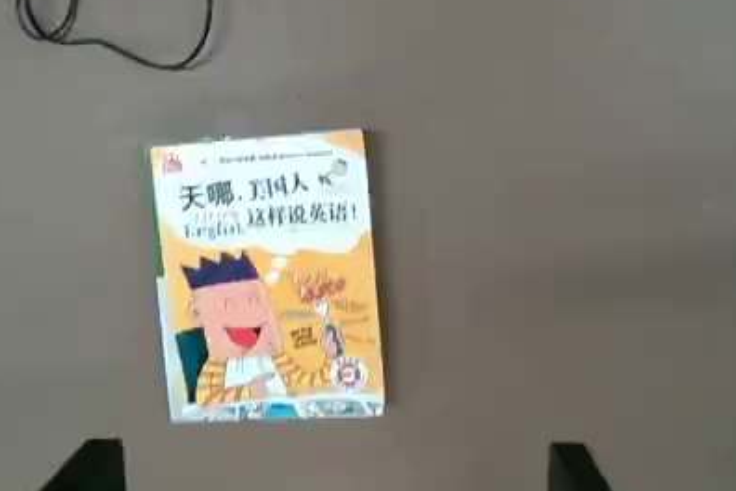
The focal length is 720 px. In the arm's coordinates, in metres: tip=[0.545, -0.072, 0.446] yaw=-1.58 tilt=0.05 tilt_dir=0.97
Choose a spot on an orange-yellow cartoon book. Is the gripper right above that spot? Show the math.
Orange-yellow cartoon book: at (266, 272)
Going straight down, the gripper lands at: (402, 227)
Error right in the image ≈ -0.111 m
Error up in the image ≈ -0.035 m
Image right, in the arm's axes = (cos(yaw), sin(yaw)) = (cos(-1.58), sin(-1.58)) = (-0.009, -1.000)
Image up, in the arm's axes = (-sin(yaw), cos(yaw)) = (1.000, -0.009)
Move = error right × image right + error up × image up = -0.111 × (-0.009, -1.000) + (-0.035) × (1.000, -0.009) = (-0.034, 0.111) m
Goal = tip + move = (0.545, -0.072) + (-0.034, 0.111) = (0.511, 0.039) m
Distance to move = √((-0.034)² + 0.111²) = 0.116 m
Lined up (within 0.02 m)? 0.116 ≥ 0.02, so no
